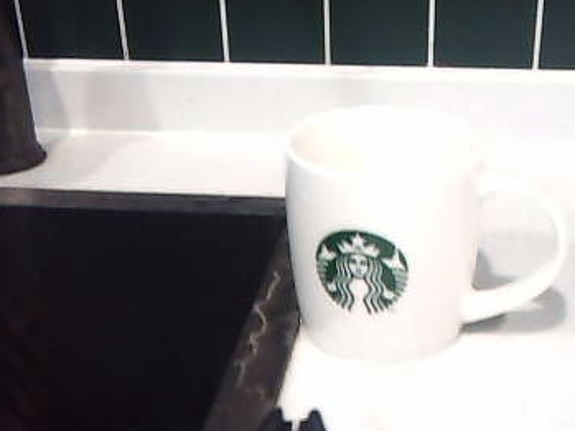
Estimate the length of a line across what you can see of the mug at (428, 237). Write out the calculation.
Physical span ≈ 11.0 cm
Endpoints: (414, 108), (440, 347)
Apparent span = √((440 − 414)² + (347 − 108)²) = 240 px
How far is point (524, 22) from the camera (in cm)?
53.7
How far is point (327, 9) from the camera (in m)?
0.546
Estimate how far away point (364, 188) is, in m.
0.285
